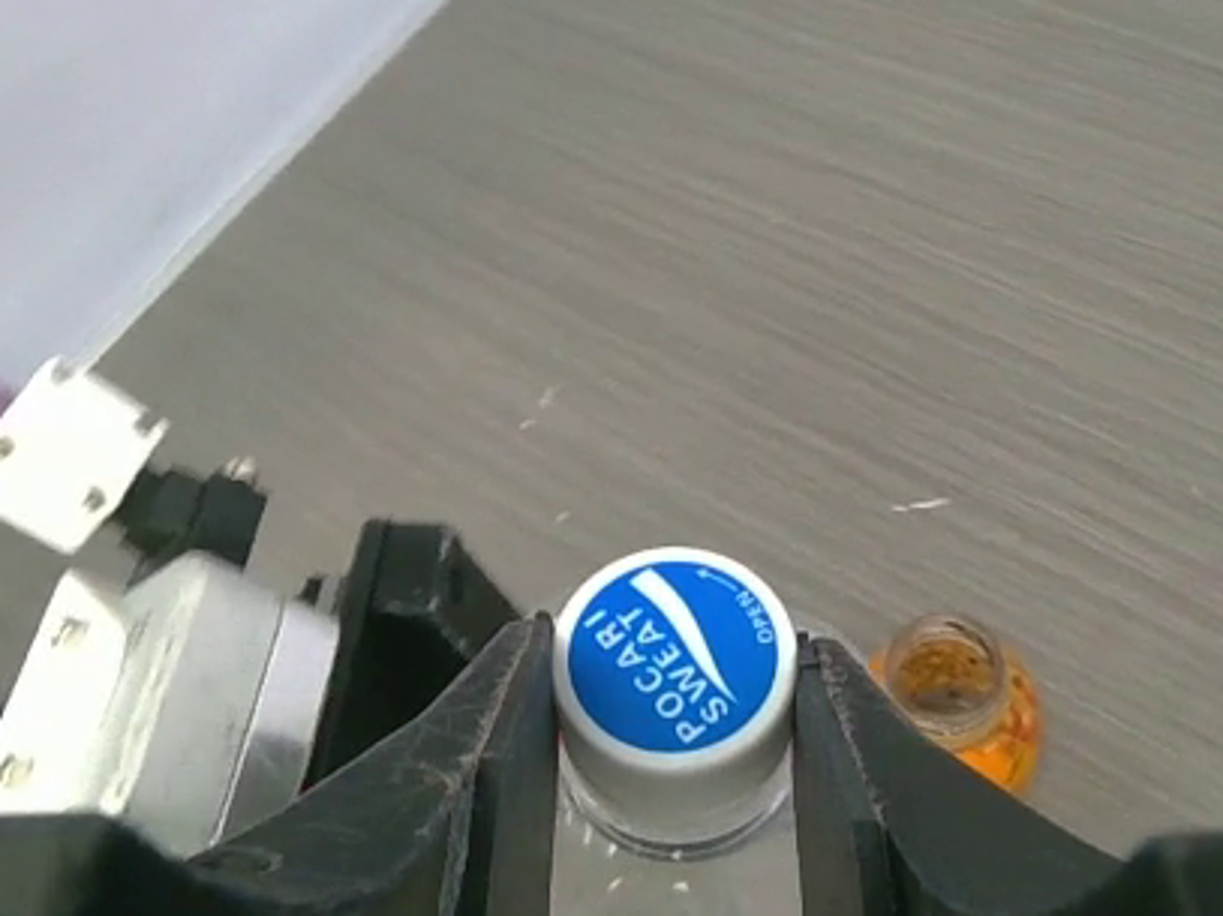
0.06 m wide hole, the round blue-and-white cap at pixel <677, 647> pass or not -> yes
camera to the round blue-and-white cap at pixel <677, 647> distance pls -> 0.133 m
